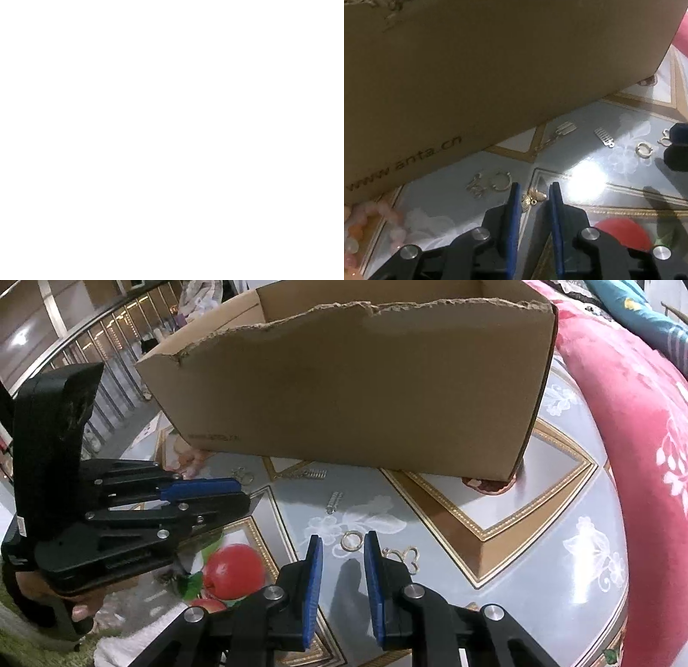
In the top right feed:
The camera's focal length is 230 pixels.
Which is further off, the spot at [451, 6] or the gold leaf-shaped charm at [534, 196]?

It would be the gold leaf-shaped charm at [534, 196].

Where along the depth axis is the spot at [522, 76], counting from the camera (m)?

0.114 metres, roughly.

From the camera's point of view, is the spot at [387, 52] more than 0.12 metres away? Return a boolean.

false

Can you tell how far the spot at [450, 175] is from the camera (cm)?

Estimated at 13.8 centimetres.

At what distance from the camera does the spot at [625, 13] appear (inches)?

Roughly 4.3 inches.

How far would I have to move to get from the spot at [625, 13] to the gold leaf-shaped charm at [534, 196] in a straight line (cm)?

~11.9 centimetres

